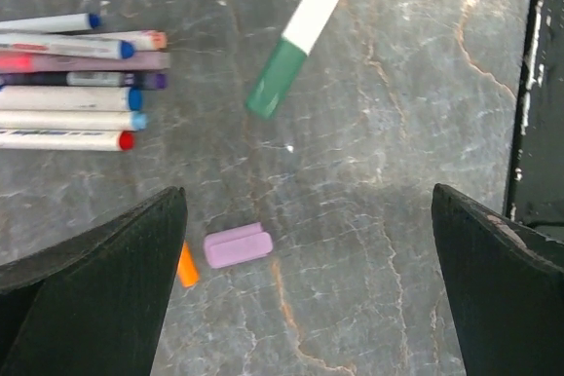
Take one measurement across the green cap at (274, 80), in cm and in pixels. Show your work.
True span ≈ 3.1 cm
Edge pixels: (256, 114), (294, 45)
Span in pixels = √((294 − 256)² + (114 − 45)²) = 79 px
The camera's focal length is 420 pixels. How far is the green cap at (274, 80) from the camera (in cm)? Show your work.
Depth = focal length × true span / span in pixels = 420 × 3.1 / 79 = 16.5 cm
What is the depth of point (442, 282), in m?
0.312
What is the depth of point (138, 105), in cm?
26.9
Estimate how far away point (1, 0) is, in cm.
26.2
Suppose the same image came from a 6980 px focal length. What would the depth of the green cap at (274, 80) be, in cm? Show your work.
Depth = focal length × true span / span in pixels = 6980 × 3.1 / 79 = 273.9 cm
